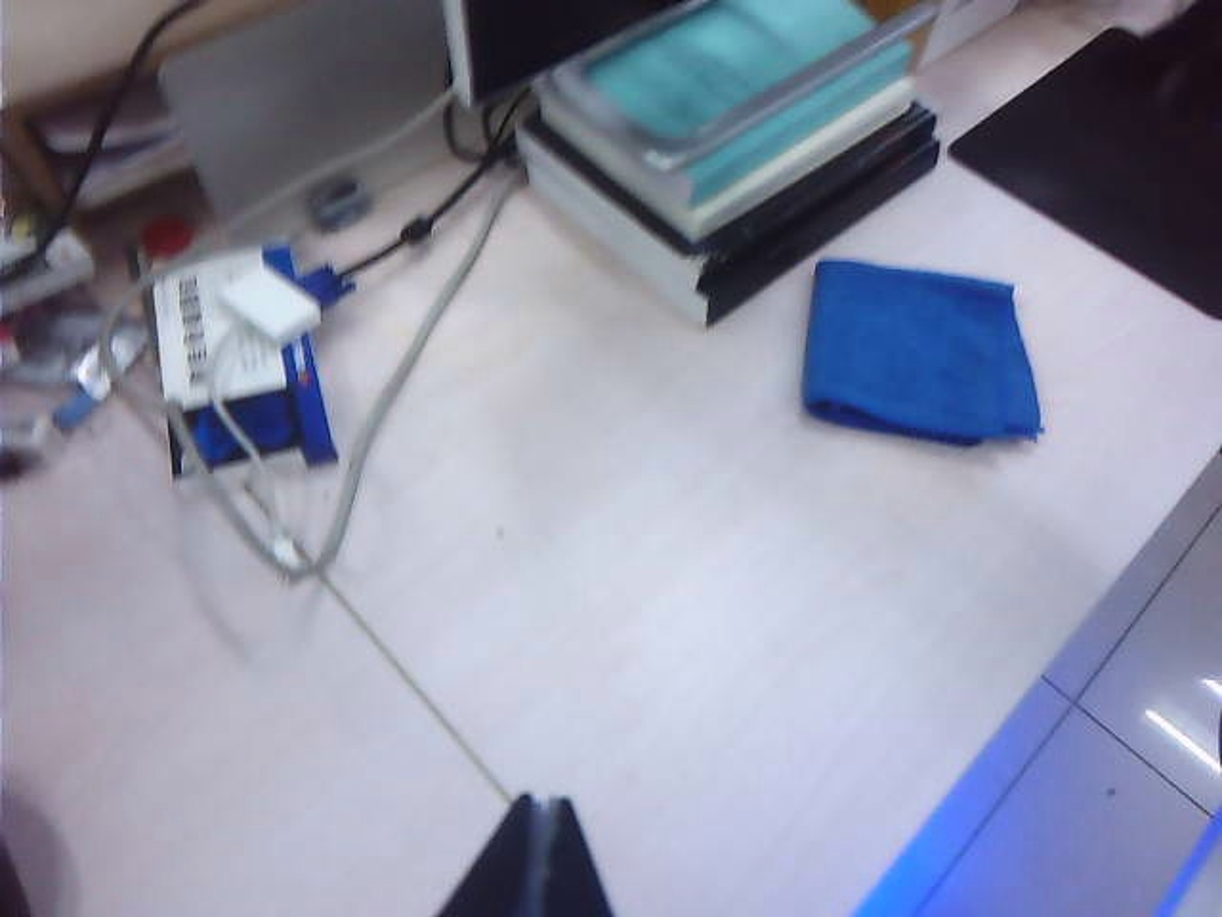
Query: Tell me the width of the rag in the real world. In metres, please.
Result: 0.165 m
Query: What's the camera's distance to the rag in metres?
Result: 0.641 m
